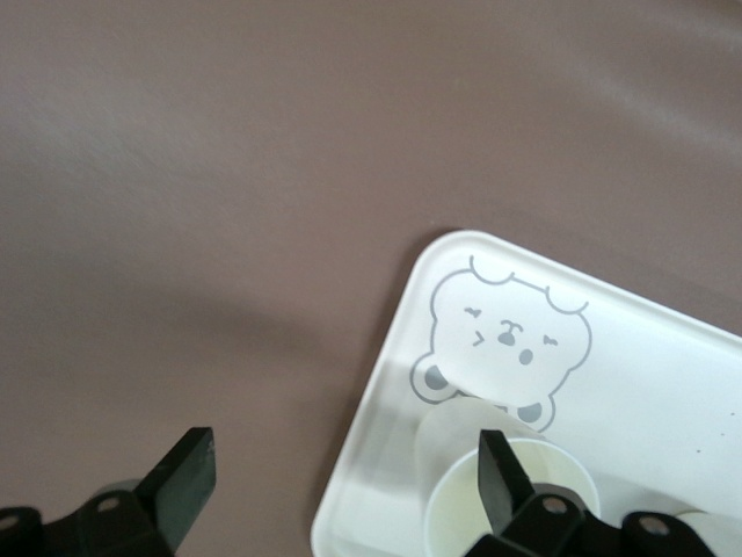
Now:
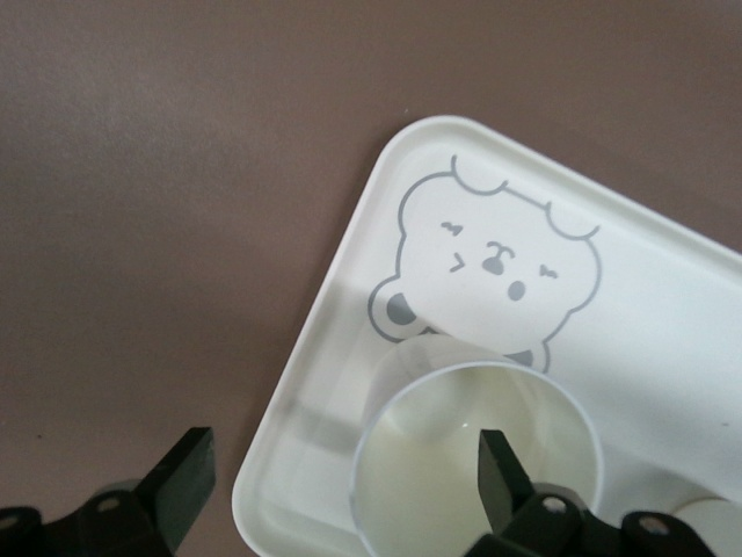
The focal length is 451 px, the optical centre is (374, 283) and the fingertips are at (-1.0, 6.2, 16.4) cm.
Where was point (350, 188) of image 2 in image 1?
[392, 286]
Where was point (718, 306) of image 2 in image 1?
[683, 357]
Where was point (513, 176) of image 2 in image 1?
[518, 268]
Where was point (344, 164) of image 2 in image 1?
[386, 268]
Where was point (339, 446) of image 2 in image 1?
[392, 488]
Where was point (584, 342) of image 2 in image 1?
[582, 393]
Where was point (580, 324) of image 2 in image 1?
[577, 379]
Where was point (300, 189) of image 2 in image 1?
[353, 290]
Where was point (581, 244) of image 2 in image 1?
[574, 317]
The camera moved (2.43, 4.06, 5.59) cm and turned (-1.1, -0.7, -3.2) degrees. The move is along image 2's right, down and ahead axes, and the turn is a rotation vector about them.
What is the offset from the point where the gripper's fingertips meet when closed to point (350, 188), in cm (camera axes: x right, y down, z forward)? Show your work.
Match in image 1: (392, 286)
Lens distortion: small
Without the rotation = (392, 286) rotated by (1.1, 0.7, 3.2) degrees = (398, 278)
Disparity in y = 278 - 188 = 90 px
Pixels from centre = 278 - 283 = -5 px
Depth = (focal length · move down - pixels from centre · move ahead) / disparity = (451 · 4.06 - (-5) · 5.59) / 90 = (1831.06 - (-27.95)) / 90 = 1859.01 / 90 = 20.7 cm
Right of the camera = (x - centre x) · depth / focal length = (350 - 374) · 20.7 / 451 = -1.1 cm
Down from the camera = (y - centre y) · depth / focal length = (188 - 283) · 20.7 / 451 = -4.4 cm
Offset = (right, down, depth) - fingertips = (-1.1, -4.4, 20.7) - (-1.0, 6.2, 16.4) = (-0.1, -10.6, 4.3) cm
Between the fingers? no
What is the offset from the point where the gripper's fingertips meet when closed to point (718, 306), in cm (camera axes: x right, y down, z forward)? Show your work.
Match in image 1: (683, 357)
Lens distortion: small
Without the rotation = (683, 357) rotated by (1.1, 0.7, 3.2) degrees = (686, 366)
Disparity in y = 366 - 306 = 60 px
Pixels from centre = 366 - 283 = 83 px
Depth = (focal length · move down - pixels from centre · move ahead) / disparity = (451 · 4.06 - 83 · 5.59) / 60 = (1831.06 - 463.97) / 60 = 1367.09 / 60 = 22.8 cm
Right of the camera ≈ 17.6 cm
Down from the camera ≈ 1.2 cm
Offset = (right, down, depth) - fingertips = (17.6, 1.2, 22.8) - (-1.0, 6.2, 16.4) = (18.6, -5.0, 6.4) cm
Between the fingers? no
